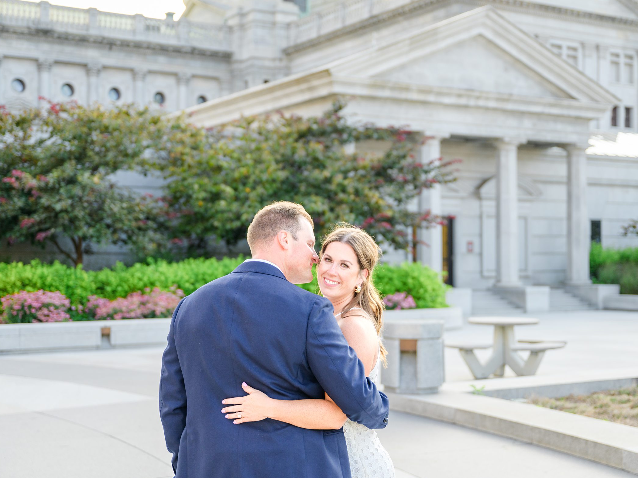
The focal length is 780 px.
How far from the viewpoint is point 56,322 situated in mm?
13890

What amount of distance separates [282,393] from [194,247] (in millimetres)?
16694

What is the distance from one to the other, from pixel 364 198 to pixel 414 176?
199 centimetres

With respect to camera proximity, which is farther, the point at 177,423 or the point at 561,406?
the point at 561,406

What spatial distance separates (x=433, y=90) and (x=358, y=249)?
19.0m

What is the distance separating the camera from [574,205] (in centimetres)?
2597

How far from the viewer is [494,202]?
26920 millimetres

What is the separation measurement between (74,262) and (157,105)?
34.2 m

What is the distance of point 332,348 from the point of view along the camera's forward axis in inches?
116

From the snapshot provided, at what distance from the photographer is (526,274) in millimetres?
27370

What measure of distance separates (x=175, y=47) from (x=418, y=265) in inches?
1459

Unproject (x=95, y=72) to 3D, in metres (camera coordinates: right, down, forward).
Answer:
(-14.09, -10.47, 49.10)

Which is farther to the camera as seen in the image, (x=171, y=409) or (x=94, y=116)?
(x=94, y=116)

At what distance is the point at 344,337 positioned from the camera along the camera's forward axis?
3.18 metres

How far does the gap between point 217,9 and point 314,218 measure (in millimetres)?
43291

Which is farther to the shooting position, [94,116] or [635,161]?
[635,161]

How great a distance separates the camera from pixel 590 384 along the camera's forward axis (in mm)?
9122

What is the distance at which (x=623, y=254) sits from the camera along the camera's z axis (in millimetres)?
26756

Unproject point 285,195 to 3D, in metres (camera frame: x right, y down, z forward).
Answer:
(-0.81, -1.03, 18.61)

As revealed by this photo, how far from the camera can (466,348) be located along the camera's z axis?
10.3 metres

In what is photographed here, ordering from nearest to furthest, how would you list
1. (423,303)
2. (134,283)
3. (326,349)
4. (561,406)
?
1. (326,349)
2. (561,406)
3. (134,283)
4. (423,303)

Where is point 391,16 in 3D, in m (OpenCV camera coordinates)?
(4.28, -13.11, 45.59)

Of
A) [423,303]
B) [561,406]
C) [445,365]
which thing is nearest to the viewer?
[561,406]
